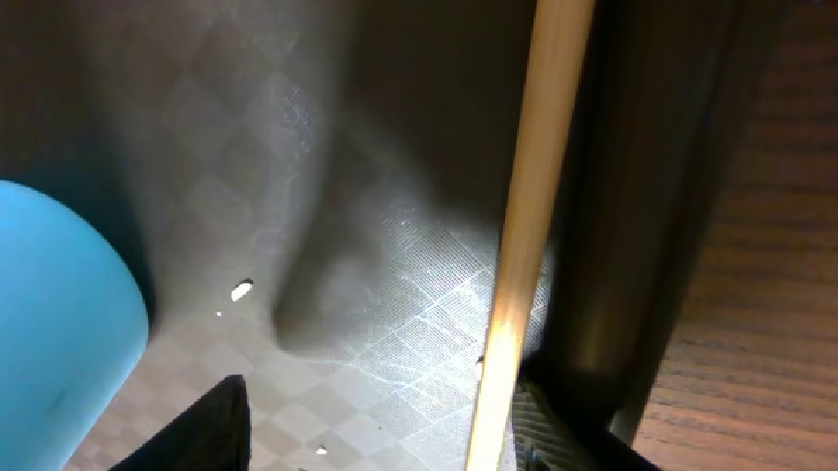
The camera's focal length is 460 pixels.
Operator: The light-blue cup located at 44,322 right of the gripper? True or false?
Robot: False.
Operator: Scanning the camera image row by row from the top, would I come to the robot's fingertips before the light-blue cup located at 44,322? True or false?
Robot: False.
